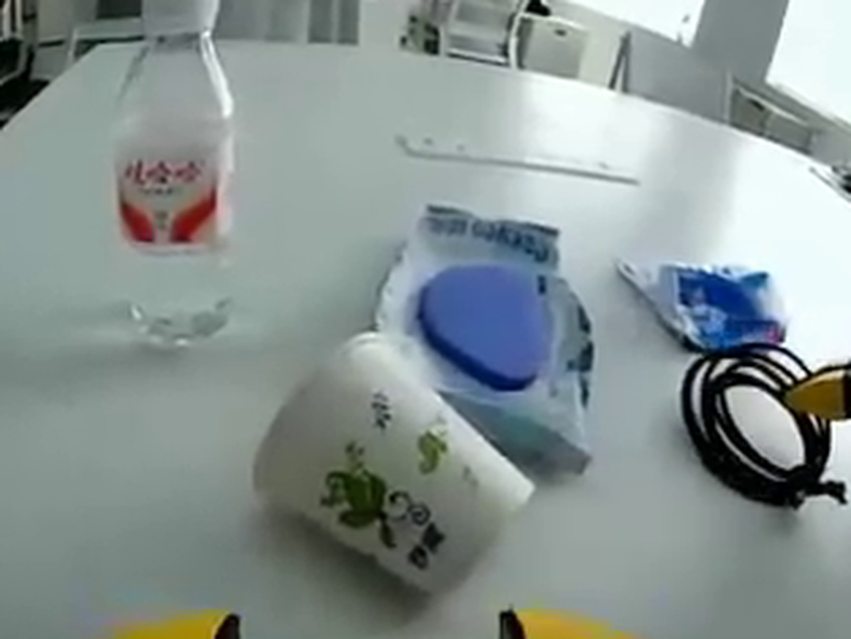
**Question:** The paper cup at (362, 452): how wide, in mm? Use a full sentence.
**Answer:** The breadth of the paper cup at (362, 452) is about 79 mm.

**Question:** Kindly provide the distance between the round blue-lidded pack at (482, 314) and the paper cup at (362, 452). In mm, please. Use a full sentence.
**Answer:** The paper cup at (362, 452) lies at a distance from the round blue-lidded pack at (482, 314) of about 162 mm.

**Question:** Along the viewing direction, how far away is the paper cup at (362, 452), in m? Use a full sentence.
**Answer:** From the viewpoint of this photo, the paper cup at (362, 452) is 0.179 m away.

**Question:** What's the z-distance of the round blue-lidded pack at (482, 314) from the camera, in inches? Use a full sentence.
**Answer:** The range from the camera to the round blue-lidded pack at (482, 314) is 12.5 in.

